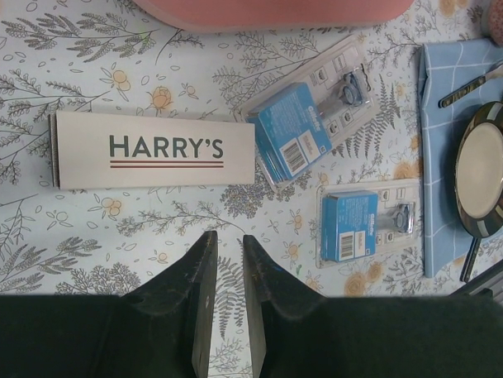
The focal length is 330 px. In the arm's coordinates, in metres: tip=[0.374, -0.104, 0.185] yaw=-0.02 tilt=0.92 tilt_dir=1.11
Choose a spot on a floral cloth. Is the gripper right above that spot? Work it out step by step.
Floral cloth: at (78, 55)
Going straight down, the gripper lands at: (141, 208)
Gap right in the picture ≈ -0.051 m
Gap up in the picture ≈ 0.125 m
Picture right, in the arm's axes = (cos(yaw), sin(yaw)) = (cos(-0.02), sin(-0.02)) = (1.000, -0.020)
Picture up, in the arm's axes = (-sin(yaw), cos(yaw)) = (0.020, 1.000)
Move = gap right · picture right + gap up · picture up = -0.051 · (1.000, -0.020) + 0.125 · (0.020, 1.000) = (-0.048, 0.126) m
New position = tip + move = (0.374, -0.104) + (-0.048, 0.126) = (0.326, 0.022) m
Length of the move = √((-0.048)² + 0.126²) = 0.135 m
Lined up (within 0.02 m)? 0.135 ≥ 0.02, so no
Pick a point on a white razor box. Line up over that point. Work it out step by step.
White razor box: at (100, 150)
Going straight down, the gripper lands at: (141, 208)
Gap right in the picture ≈ -0.039 m
Gap up in the picture ≈ 0.048 m
Picture right, in the arm's axes = (cos(yaw), sin(yaw)) = (cos(-0.02), sin(-0.02)) = (1.000, -0.020)
Picture up, in the arm's axes = (-sin(yaw), cos(yaw)) = (0.020, 1.000)
Move = gap right · picture right + gap up · picture up = -0.039 · (1.000, -0.020) + 0.048 · (0.020, 1.000) = (-0.038, 0.049) m
New position = tip + move = (0.374, -0.104) + (-0.038, 0.049) = (0.336, -0.055) m
Length of the move = √((-0.038)² + 0.049²) = 0.062 m
Lined up already (within 0.02 m)? 0.062 ≥ 0.02, so no
